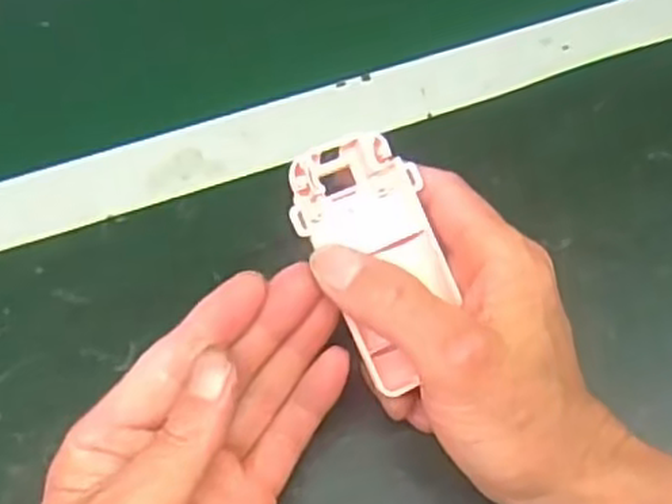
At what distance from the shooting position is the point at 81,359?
373 mm

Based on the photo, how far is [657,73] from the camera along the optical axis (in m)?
0.43

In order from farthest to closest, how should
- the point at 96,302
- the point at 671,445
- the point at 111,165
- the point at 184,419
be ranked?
the point at 111,165 > the point at 96,302 > the point at 671,445 > the point at 184,419

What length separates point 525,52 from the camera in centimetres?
44.9

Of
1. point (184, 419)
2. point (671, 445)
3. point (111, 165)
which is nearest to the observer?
point (184, 419)

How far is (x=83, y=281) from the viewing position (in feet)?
1.27

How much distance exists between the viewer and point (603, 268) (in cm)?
37.9

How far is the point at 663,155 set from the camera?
403 mm

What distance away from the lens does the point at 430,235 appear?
31.6 cm

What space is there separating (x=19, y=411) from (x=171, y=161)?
0.14 m

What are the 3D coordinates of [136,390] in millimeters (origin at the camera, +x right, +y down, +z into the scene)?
(-68, 47, 286)

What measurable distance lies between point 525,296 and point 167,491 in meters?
0.14

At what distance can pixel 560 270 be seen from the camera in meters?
0.38

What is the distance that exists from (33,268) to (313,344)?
0.16 meters

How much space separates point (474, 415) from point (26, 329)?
215 millimetres

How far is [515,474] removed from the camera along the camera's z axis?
28.0cm

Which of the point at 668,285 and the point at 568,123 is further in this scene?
the point at 568,123

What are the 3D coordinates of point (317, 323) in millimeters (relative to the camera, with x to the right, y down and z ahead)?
(-7, 26, 307)

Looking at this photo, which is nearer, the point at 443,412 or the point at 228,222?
the point at 443,412

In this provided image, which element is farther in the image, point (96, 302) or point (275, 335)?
point (96, 302)

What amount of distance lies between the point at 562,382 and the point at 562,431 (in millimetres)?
17

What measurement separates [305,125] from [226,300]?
0.524 feet

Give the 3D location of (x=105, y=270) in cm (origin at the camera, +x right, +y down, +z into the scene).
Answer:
(-10.7, 0.8, 38.9)
